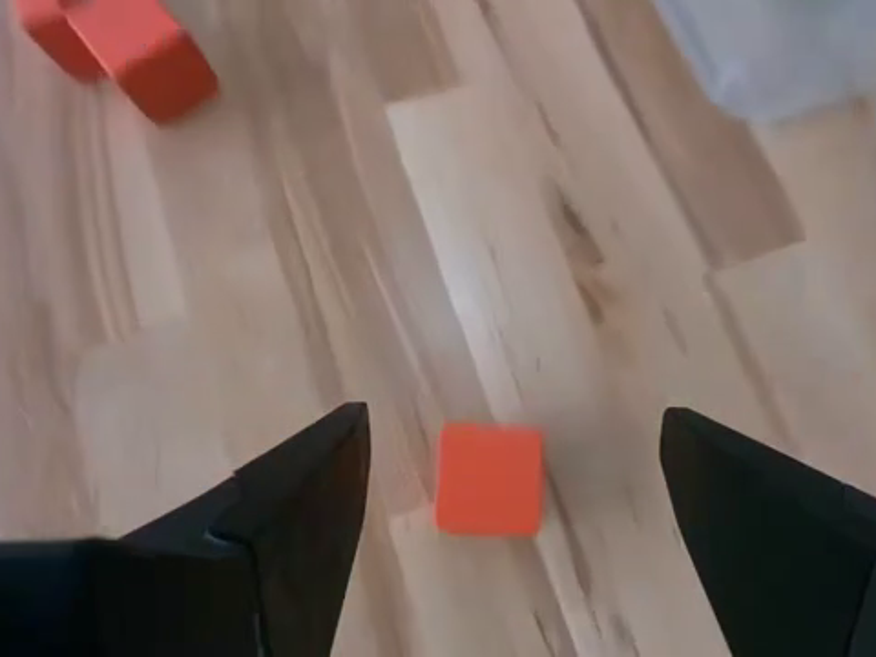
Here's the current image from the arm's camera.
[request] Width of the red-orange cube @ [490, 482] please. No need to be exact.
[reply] 0.03 m
